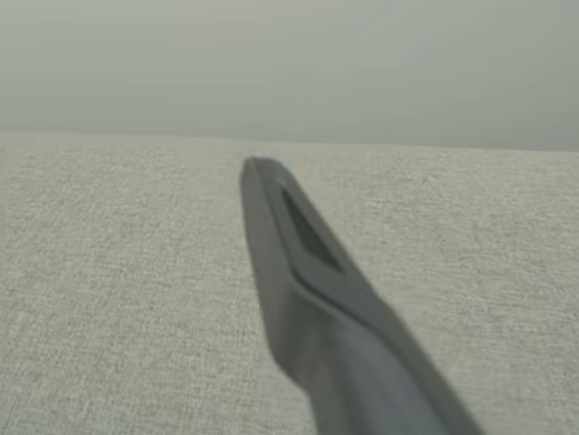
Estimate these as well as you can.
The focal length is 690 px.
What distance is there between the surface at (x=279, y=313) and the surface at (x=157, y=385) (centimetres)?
19.5
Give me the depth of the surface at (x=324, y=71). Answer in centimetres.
66.5
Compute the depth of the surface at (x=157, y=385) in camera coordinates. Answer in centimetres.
27.3
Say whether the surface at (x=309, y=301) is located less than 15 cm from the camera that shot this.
yes
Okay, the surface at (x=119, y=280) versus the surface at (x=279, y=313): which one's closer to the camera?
surface at (x=279, y=313)
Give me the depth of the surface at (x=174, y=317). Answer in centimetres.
30.3
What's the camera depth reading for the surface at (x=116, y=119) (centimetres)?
71.2
